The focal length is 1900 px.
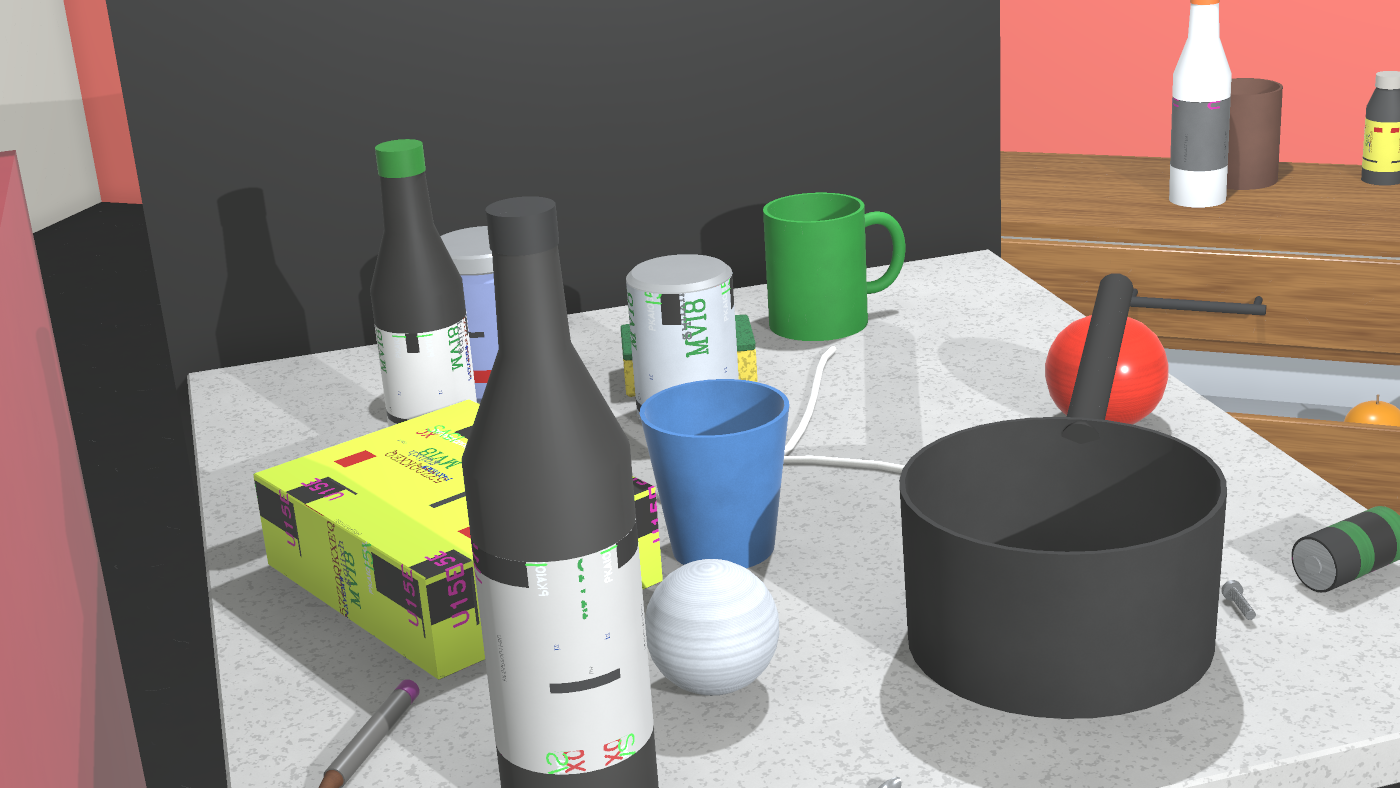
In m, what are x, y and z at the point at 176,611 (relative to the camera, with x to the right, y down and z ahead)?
(-0.716, 0.298, 2.603)

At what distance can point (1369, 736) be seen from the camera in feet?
3.068

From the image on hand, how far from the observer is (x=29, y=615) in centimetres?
105.9

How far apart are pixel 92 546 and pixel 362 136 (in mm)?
392

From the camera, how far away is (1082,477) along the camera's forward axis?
1.090m

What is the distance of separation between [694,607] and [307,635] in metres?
0.258

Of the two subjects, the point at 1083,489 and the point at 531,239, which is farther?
the point at 1083,489

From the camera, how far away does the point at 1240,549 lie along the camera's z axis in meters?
1.123

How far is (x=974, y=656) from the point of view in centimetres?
97.5

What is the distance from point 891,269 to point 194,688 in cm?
128.0

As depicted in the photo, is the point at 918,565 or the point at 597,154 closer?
the point at 918,565

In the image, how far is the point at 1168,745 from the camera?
939 mm

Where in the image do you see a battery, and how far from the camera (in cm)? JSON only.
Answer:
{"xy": [1347, 549], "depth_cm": 105.7}

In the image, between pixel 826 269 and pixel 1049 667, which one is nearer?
pixel 1049 667

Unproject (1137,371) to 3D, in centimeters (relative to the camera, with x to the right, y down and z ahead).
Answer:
(28.8, -1.5, 125.2)

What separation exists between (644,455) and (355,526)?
274 millimetres

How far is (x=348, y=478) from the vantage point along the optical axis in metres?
1.144

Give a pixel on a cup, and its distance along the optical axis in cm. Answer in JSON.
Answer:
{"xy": [718, 471], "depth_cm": 110.2}

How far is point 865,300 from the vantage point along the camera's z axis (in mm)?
1499
